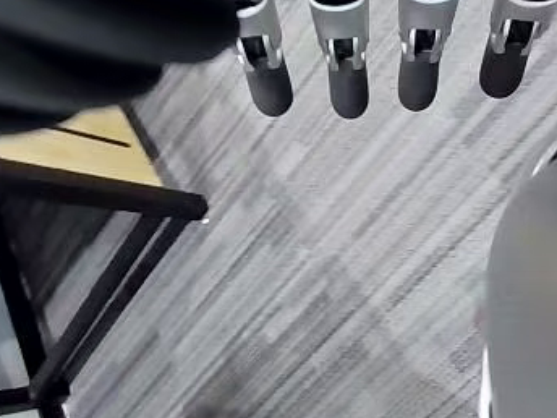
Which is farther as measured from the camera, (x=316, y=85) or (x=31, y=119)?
(x=316, y=85)

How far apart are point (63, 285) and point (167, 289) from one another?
0.374 m

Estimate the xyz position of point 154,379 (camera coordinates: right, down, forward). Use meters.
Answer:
(-0.244, 0.343, 1.039)

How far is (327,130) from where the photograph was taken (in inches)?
30.18

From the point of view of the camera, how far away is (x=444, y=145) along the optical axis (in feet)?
2.143

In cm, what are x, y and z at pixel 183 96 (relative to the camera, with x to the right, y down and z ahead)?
(-17.9, -21.8, 95.9)

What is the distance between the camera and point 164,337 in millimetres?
1017

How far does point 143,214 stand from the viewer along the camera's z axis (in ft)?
2.989

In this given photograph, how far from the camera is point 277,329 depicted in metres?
0.844

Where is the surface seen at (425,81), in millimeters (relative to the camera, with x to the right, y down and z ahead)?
(47, -41, 150)

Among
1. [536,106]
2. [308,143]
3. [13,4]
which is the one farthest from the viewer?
[308,143]

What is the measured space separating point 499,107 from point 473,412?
0.413 metres

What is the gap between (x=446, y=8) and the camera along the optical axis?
4.87 inches

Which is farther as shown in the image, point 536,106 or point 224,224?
point 224,224

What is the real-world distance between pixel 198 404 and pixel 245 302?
0.783 ft

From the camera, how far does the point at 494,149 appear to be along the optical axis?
0.612 m

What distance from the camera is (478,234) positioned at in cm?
63.3

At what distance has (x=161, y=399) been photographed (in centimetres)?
103.0

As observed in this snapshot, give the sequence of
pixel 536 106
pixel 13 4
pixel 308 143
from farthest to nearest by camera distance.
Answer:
pixel 308 143 → pixel 536 106 → pixel 13 4

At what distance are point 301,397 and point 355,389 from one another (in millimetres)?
106

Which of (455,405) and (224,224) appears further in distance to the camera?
(224,224)

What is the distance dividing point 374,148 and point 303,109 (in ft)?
0.484

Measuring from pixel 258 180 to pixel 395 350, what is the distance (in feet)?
1.187
